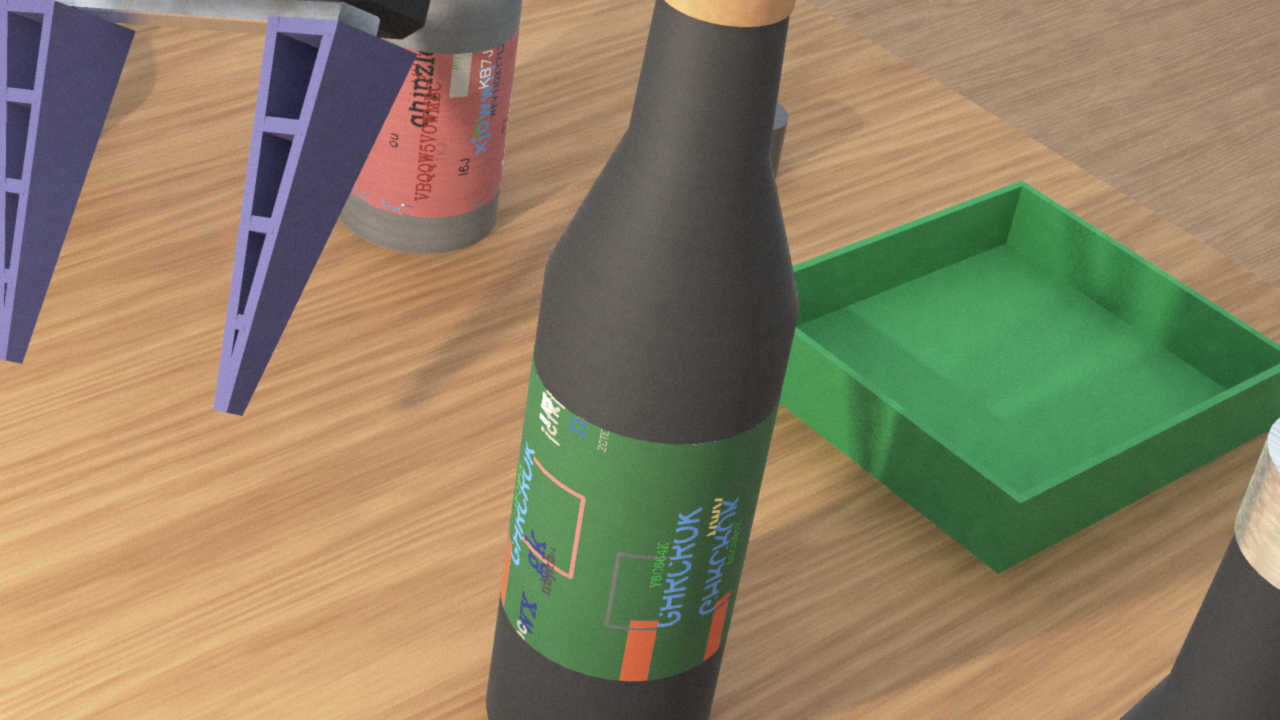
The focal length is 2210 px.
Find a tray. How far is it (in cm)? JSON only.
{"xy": [1019, 370], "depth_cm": 74.9}
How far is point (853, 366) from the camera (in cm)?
73.7
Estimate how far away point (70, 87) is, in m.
0.536
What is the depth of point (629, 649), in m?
0.541
